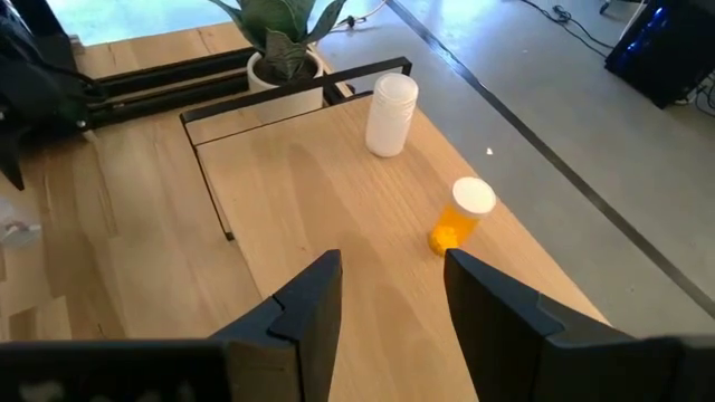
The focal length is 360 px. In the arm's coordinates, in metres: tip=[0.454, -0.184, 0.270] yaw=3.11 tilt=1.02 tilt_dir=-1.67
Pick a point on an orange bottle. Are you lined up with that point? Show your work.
Orange bottle: at (460, 216)
Where the gripper would land if lowered straight down: (359, 365)
Offset right in the picture ≈ 0.055 m
Offset up in the picture ≈ 0.073 m
Picture right, in the arm's axes = (cos(yaw), sin(yaw)) = (cos(3.11), sin(3.11)) = (-1.000, 0.032)
Picture up, in the arm's axes = (-sin(yaw), cos(yaw)) = (-0.032, -1.000)
Move = offset right × picture right + offset up × picture up = 0.055 × (-1.000, 0.032) + 0.073 × (-0.032, -1.000) = (-0.057, -0.071) m
New position = tip + move = (0.454, -0.184) + (-0.057, -0.071) = (0.397, -0.255) m
Distance to move = √((-0.057)² + (-0.071)²) = 0.091 m
Lined up (within 0.02 m)? 0.091 ≥ 0.02, so no
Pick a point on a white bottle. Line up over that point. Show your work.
White bottle: at (391, 115)
Where the gripper would land if lowered straight down: (359, 365)
Offset right in the picture ≈ 0.018 m
Offset up in the picture ≈ 0.163 m
Picture right, in the arm's axes = (cos(yaw), sin(yaw)) = (cos(3.11), sin(3.11)) = (-1.000, 0.032)
Picture up, in the arm's axes = (-sin(yaw), cos(yaw)) = (-0.032, -1.000)
Move = offset right × picture right + offset up × picture up = 0.018 × (-1.000, 0.032) + 0.163 × (-0.032, -1.000) = (-0.023, -0.162) m
New position = tip + move = (0.454, -0.184) + (-0.023, -0.162) = (0.431, -0.346) m
Distance to move = √((-0.023)² + (-0.162)²) = 0.164 m
Lined up before the move (within 0.02 m)? 0.164 ≥ 0.02, so no
